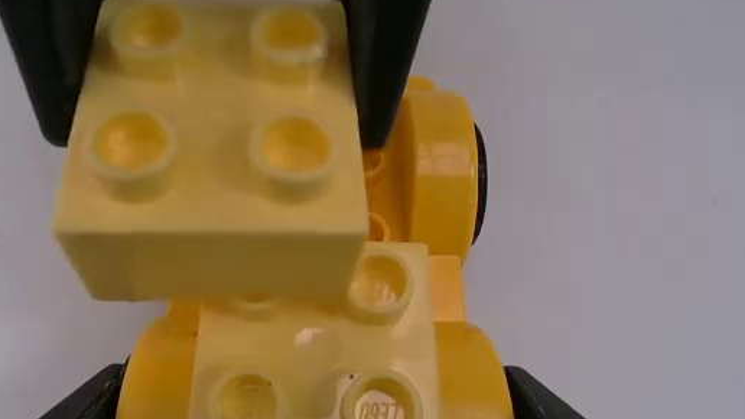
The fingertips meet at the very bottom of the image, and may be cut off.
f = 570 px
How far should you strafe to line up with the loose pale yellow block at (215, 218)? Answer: My estimate is 1.0 cm to the left.
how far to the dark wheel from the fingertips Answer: It measures 4.8 cm.
